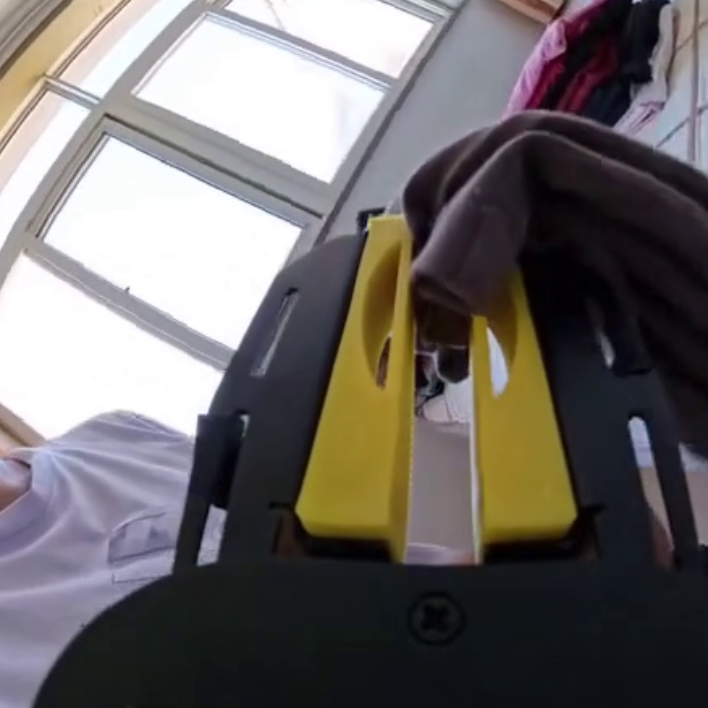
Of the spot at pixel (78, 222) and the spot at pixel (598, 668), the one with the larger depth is the spot at pixel (78, 222).
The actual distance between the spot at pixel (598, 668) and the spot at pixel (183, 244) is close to 1.85 metres.
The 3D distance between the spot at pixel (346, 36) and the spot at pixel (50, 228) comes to 1.60 metres.
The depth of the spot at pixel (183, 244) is 1.70 metres.
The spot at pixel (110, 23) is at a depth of 1.78 metres.
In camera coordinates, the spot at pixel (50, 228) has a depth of 1.65 metres.
